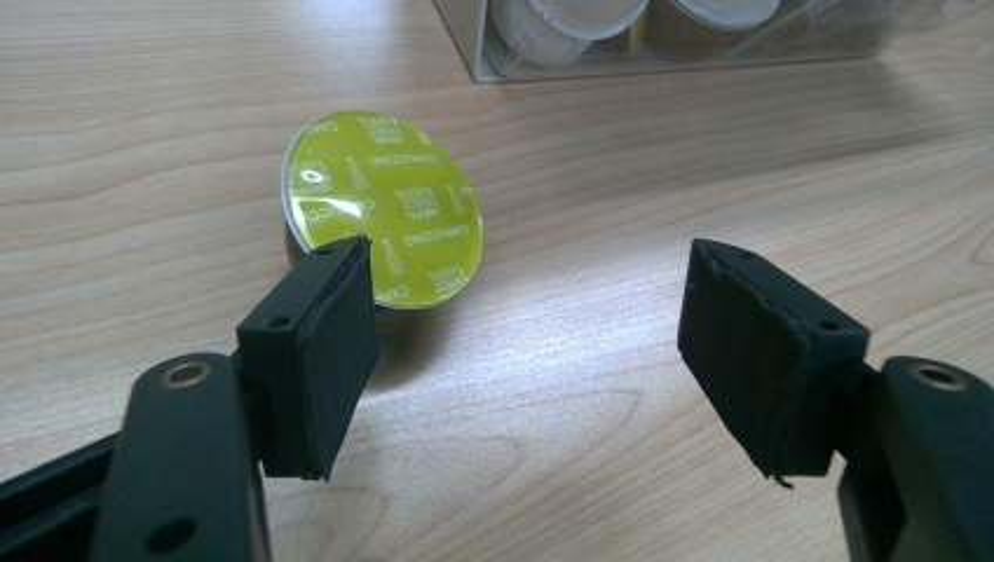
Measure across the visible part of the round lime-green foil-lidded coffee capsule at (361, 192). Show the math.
Real size ≈ 5.3 cm
Edges: (290, 144), (475, 269)
Size in pixels = √((475 - 290)² + (269 - 144)²) = 223 px
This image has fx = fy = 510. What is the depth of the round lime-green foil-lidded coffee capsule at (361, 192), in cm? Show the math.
Depth = focal length × real size / size in pixels = 510 × 5.3 / 223 = 12.1 cm
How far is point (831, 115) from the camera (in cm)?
25.4
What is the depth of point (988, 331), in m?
0.194
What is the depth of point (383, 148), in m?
0.129
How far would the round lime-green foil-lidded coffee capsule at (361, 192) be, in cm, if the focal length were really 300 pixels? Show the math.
Depth = focal length × real size / size in pixels = 300 × 5.3 / 223 = 7.1 cm
